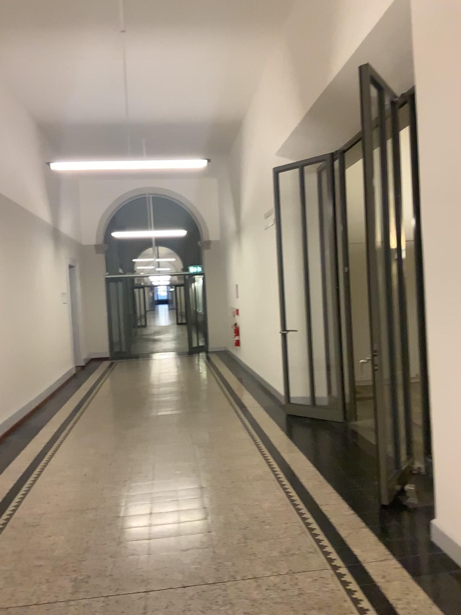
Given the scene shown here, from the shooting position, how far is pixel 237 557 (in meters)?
2.99

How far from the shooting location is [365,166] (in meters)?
3.52

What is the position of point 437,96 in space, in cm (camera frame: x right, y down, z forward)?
(112, -111, 276)

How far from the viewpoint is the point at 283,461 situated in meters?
4.57

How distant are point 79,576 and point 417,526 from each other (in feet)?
6.81

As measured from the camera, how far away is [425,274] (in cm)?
301

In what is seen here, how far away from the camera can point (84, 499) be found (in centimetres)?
398

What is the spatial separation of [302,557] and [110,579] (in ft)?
3.59

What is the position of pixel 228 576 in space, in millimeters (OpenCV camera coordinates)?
(-7, 1511, 2799)

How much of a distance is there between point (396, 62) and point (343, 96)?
792 millimetres

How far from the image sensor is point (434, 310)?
2975 mm

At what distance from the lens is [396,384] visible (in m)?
3.94

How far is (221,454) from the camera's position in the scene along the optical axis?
4.86 m

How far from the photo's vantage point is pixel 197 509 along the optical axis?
3.67 metres

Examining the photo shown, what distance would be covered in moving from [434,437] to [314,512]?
1.03m

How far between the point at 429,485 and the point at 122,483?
2451mm

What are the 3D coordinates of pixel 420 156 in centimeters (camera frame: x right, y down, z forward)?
(109, -83, 293)
